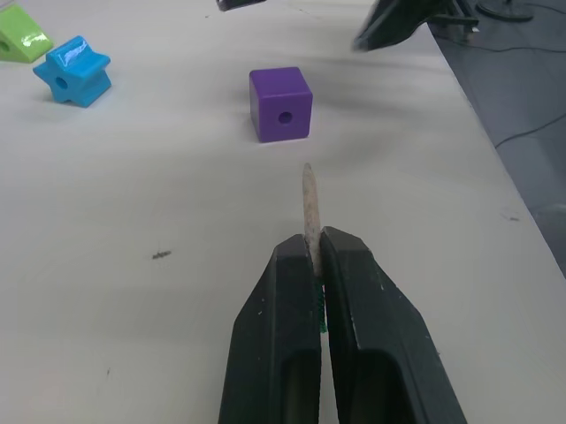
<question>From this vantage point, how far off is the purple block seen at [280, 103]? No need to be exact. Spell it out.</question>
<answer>seven inches</answer>
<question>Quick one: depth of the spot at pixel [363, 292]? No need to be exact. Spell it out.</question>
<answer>three inches</answer>
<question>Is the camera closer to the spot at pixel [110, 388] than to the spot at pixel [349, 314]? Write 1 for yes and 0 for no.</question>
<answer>0</answer>
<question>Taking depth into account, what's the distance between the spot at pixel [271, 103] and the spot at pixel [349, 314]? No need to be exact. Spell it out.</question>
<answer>five inches</answer>
